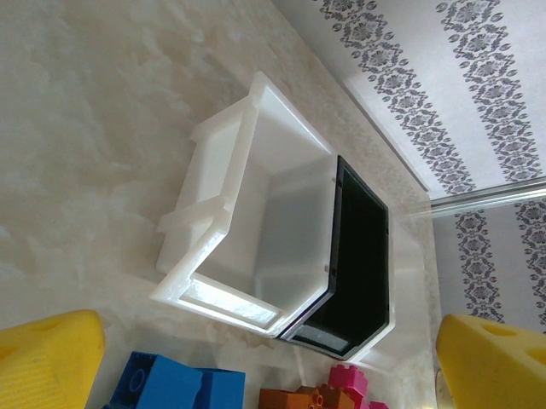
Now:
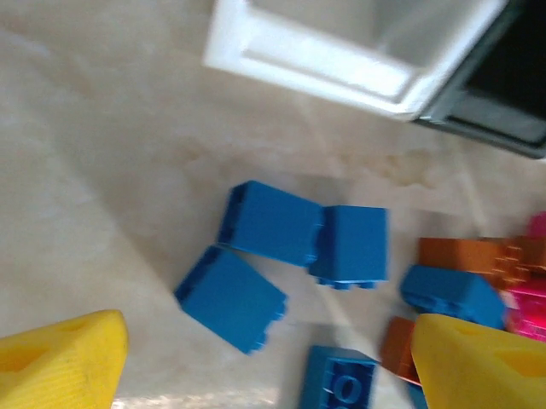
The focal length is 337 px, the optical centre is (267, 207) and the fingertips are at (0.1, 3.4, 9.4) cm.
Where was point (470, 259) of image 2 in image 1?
[292, 406]
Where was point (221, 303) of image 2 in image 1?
out of view
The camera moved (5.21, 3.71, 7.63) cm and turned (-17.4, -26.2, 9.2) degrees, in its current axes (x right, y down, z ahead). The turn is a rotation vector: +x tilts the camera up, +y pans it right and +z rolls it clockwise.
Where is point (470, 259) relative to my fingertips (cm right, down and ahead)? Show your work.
In image 1: (292, 406)
Lens distortion: small, but there's too little parallax to triangulate reliably
Estimated depth ≈ 19.8 cm
Right of the camera ≈ 12.1 cm
Down from the camera ≈ 3.1 cm
Offset = (right, down, depth) - fingertips = (12.1, 3.1, 19.8) - (0.1, 3.4, 9.4) = (12.0, -0.3, 10.4) cm
Would the fingertips close on that exact spot? no
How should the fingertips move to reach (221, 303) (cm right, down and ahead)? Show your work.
In image 1: out of view, so can't triangulate
Estimated depth ≈ 14.5 cm
Right of the camera = (x - centre x) · depth / focal length = (221 - 267) · 14.5 / 337 = -2.0 cm
Down from the camera = (y - centre y) · depth / focal length = (303 - 207) · 14.5 / 337 = 4.1 cm
Offset = (right, down, depth) - fingertips = (-2.0, 4.1, 14.5) - (0.1, 3.4, 9.4) = (-2.1, 0.7, 5.1) cm
Would the fingertips close on that exact spot? no
